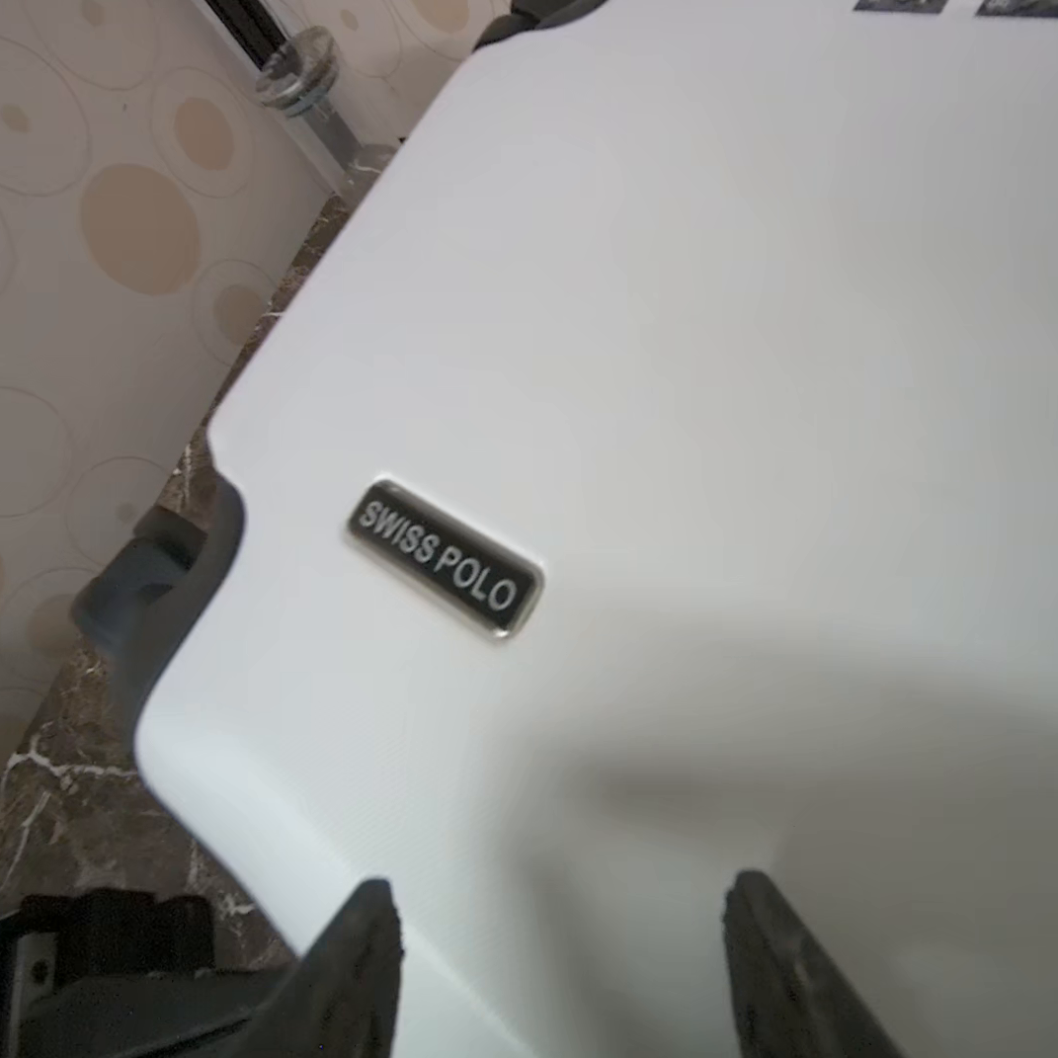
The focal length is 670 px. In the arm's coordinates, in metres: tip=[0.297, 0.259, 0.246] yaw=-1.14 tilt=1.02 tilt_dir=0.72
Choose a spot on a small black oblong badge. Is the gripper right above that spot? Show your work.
Small black oblong badge: pixel (416, 539)
Where the gripper would land: (620, 913)
Gap right in the image ~ -0.045 m
Gap up in the image ~ 0.071 m
Image right, in the arm's axes = (cos(yaw), sin(yaw)) = (cos(-1.14), sin(-1.14)) = (0.418, -0.909)
Image up, in the arm's axes = (-sin(yaw), cos(yaw)) = (0.909, 0.418)
Move = gap right * image right + gap up * image up = -0.045 * (0.418, -0.909) + 0.071 * (0.909, 0.418) = (0.046, 0.071) m
Target = tip + move = (0.297, 0.259) + (0.046, 0.071) = (0.343, 0.330) m
Distance to move = sqrt(0.046**2 + 0.071**2) = 0.085 m
Lined up (within 0.02 m)? 0.085 >= 0.02, so no
